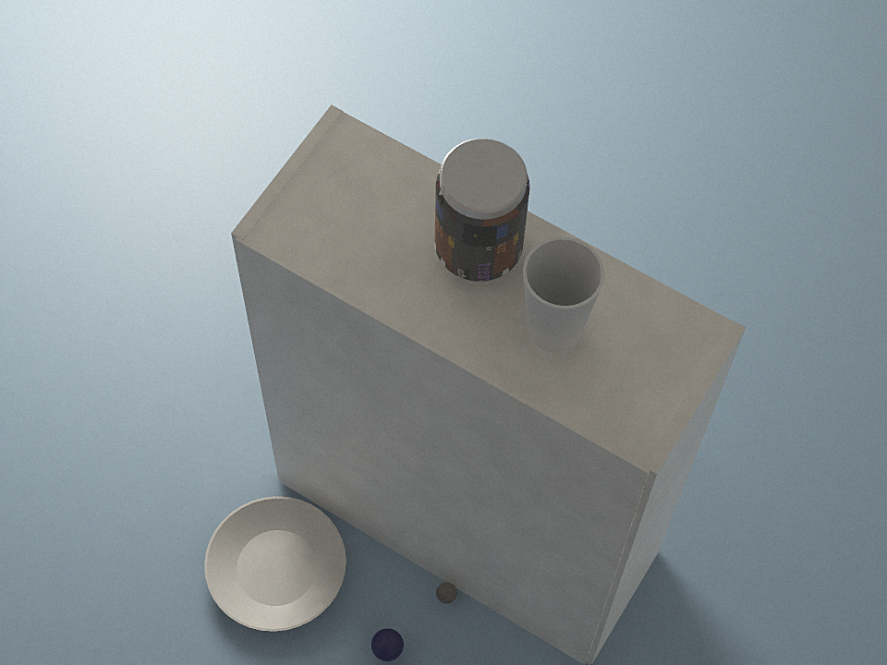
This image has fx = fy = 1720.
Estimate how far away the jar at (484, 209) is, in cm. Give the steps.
Real size: about 8.1 cm
Edge pixels: (435, 206), (525, 213)
Size in the image = sqrt((525 - 435)^2 + (213 - 206)^2) = 90 px
Depth = focal length * real size / size in the image = 1720 * 8.1 / 90 = 154.8 cm
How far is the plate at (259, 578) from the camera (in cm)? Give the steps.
Real size: about 17.4 cm
Edge pixels: (225, 613), (324, 514)
Size in the image = sqrt((324 - 225)^2 + (613 - 514)^2) = 140 px
Depth = focal length * real size / size in the image = 1720 * 17.4 / 140 = 213.8 cm
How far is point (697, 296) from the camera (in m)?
2.34
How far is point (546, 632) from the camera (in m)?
2.09
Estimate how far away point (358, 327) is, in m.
1.65
